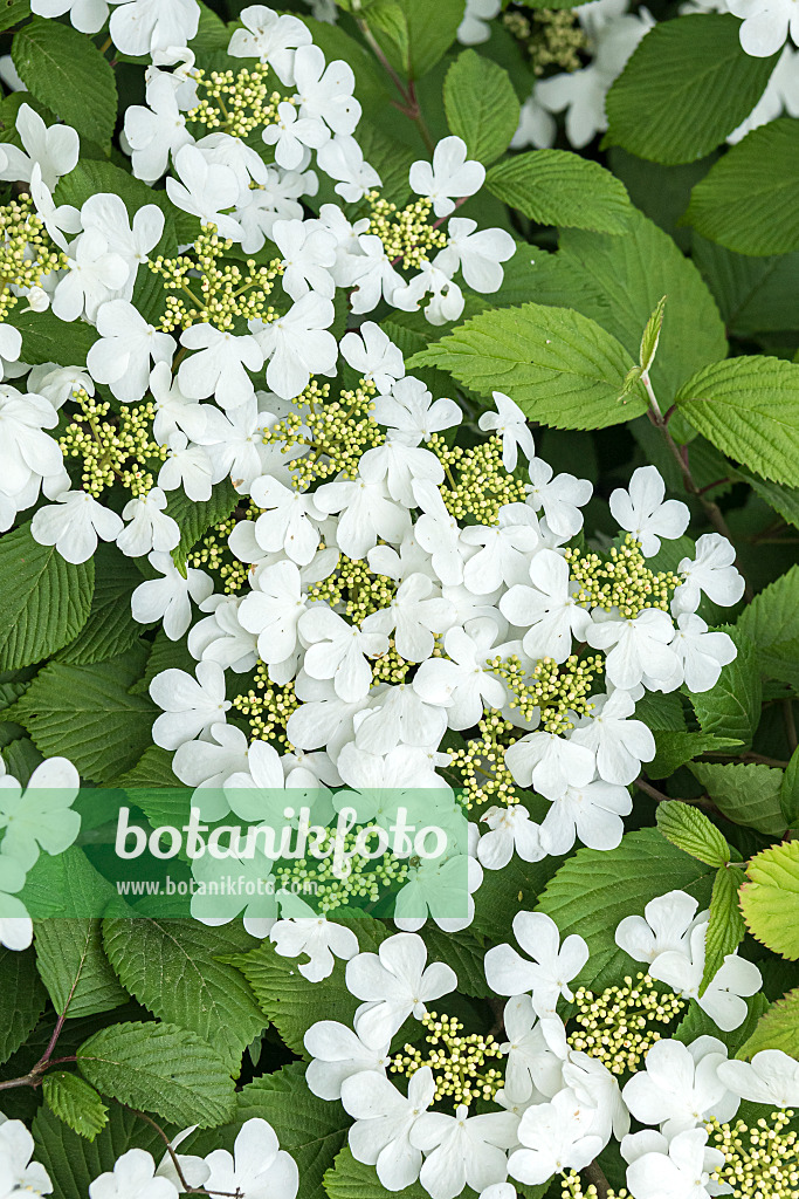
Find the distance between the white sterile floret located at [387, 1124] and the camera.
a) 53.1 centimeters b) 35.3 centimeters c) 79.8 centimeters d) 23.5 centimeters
b
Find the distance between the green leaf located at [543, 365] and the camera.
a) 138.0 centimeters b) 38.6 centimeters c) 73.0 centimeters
b
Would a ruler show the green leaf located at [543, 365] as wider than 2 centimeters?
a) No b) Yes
b
